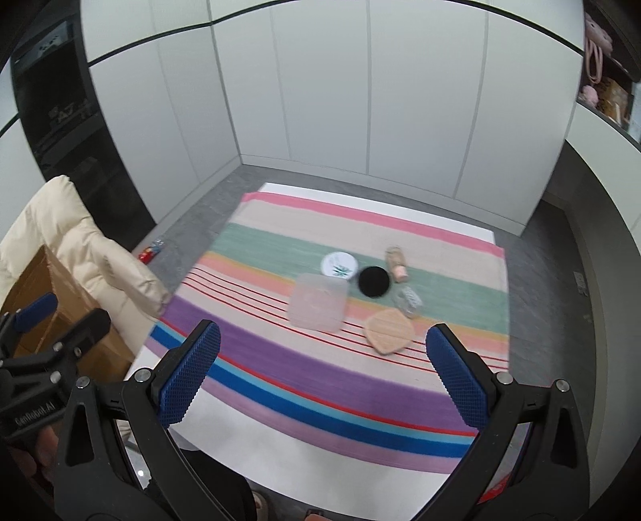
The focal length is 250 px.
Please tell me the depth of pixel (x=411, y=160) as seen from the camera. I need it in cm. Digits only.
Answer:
106.8
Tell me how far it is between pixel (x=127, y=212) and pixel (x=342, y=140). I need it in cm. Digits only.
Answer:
115.1
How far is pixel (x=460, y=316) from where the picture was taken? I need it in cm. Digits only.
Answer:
32.9
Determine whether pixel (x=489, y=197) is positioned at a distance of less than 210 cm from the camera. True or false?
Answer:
True.
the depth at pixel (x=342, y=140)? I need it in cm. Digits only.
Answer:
116.4
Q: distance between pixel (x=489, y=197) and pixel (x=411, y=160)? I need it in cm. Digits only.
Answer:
43.5
